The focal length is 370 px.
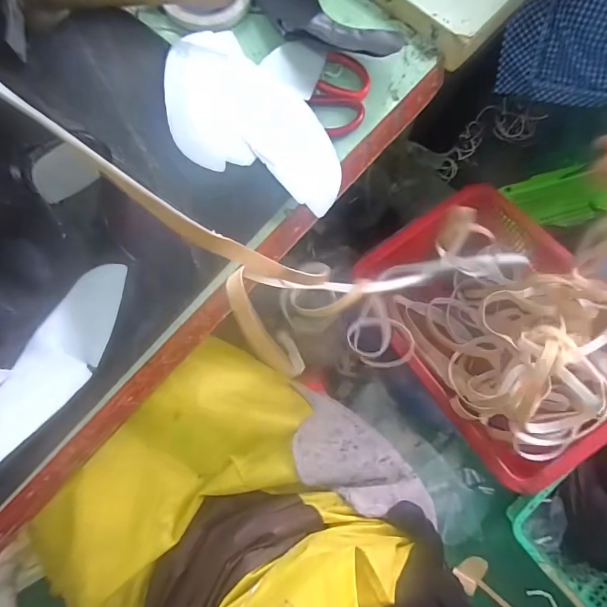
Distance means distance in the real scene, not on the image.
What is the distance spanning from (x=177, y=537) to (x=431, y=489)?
32.49 inches

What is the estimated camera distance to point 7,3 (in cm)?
35.6

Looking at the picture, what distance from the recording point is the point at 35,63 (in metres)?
0.370

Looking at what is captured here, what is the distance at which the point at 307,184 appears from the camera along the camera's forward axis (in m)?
0.346

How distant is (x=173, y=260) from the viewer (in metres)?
0.313

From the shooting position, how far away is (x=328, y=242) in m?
1.106

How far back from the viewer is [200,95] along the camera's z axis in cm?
35.8

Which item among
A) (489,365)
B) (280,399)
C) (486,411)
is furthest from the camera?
(489,365)

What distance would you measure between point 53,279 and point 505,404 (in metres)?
0.501

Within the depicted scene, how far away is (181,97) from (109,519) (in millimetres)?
409

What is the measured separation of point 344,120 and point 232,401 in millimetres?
325

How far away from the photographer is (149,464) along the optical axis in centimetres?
36.2

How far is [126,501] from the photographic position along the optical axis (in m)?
0.352

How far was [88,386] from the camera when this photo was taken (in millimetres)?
293

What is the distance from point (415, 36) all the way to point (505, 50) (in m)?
0.388

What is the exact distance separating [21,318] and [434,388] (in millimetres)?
487

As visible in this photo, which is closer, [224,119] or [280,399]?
[224,119]

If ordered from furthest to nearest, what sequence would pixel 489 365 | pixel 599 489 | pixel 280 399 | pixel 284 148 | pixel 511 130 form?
pixel 511 130 → pixel 599 489 → pixel 489 365 → pixel 280 399 → pixel 284 148

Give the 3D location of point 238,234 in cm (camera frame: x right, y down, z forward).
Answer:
(-6.1, -6.5, 34.4)

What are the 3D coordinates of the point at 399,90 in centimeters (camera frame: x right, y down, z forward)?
(10.3, -22.8, 39.3)

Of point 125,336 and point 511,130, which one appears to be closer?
point 125,336

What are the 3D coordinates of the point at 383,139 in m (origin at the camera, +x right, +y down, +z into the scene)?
(0.090, -0.182, 0.407)

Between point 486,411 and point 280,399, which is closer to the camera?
point 280,399
